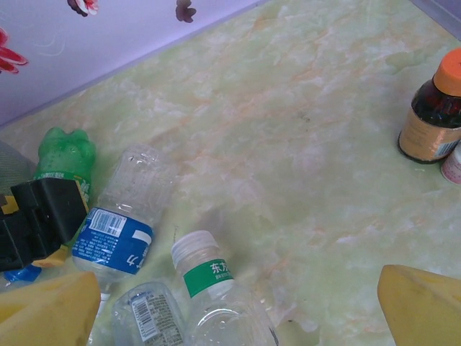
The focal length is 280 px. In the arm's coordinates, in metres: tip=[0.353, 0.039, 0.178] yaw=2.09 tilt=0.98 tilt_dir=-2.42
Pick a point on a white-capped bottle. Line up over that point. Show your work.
White-capped bottle: at (227, 316)
Spot straight below the gripper: (295, 311)
Error right in the picture ≈ -0.041 m
Error up in the picture ≈ -0.004 m
Picture right, in the arm's axes = (cos(yaw), sin(yaw)) = (cos(2.09), sin(2.09)) = (-0.496, 0.868)
Picture up, in the arm's axes = (-sin(yaw), cos(yaw)) = (-0.868, -0.496)
Move = error right × picture right + error up × picture up = -0.041 × (-0.496, 0.868) + (-0.004) × (-0.868, -0.496) = (0.024, -0.034) m
New position = tip + move = (0.353, 0.039) + (0.024, -0.034) = (0.377, 0.005) m
Length of the move = √(0.024² + (-0.034)²) = 0.042 m
Lined up to begin with (within 0.02 m)? 0.042 ≥ 0.02, so no
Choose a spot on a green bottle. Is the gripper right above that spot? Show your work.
Green bottle: at (66, 154)
Spot straight below the gripper: (295, 311)
Error right in the picture ≈ -0.232 m
Error up in the picture ≈ 0.166 m
Picture right, in the arm's axes = (cos(yaw), sin(yaw)) = (cos(2.09), sin(2.09)) = (-0.496, 0.868)
Picture up, in the arm's axes = (-sin(yaw), cos(yaw)) = (-0.868, -0.496)
Move = error right × picture right + error up × picture up = -0.232 × (-0.496, 0.868) + 0.166 × (-0.868, -0.496) = (-0.029, -0.284) m
New position = tip + move = (0.353, 0.039) + (-0.029, -0.284) = (0.324, -0.245) m
Length of the move = √((-0.029)² + (-0.284)²) = 0.285 m
Lined up (within 0.02 m)? 0.285 ≥ 0.02, so no
